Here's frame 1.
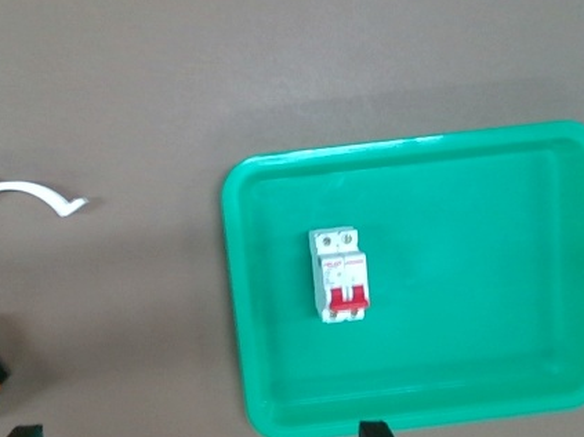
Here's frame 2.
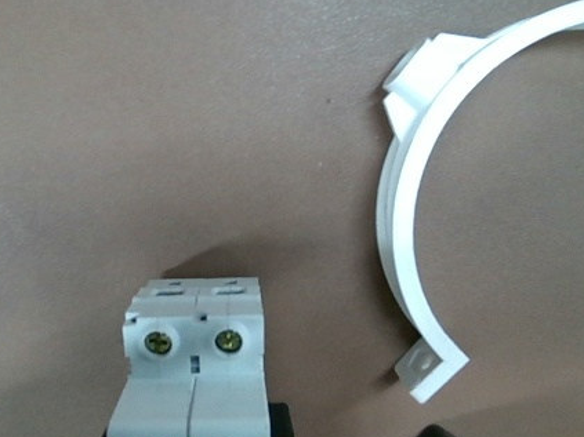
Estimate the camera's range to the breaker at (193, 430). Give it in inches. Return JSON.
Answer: {"result_in": 5}
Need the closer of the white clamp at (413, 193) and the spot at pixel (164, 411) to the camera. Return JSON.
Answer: {"result": "spot at pixel (164, 411)"}
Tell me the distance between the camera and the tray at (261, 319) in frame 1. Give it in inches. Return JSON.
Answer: {"result_in": 19}
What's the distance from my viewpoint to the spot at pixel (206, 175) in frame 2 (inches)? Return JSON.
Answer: {"result_in": 7}
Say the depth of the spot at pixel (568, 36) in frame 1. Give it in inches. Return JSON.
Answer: {"result_in": 20}
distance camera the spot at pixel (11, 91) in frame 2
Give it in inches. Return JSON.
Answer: {"result_in": 6}
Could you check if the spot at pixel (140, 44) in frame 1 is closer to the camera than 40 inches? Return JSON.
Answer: {"result": true}
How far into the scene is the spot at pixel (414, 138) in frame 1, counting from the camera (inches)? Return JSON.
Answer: {"result_in": 19}
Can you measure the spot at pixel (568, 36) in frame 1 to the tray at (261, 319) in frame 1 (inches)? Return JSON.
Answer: {"result_in": 14}
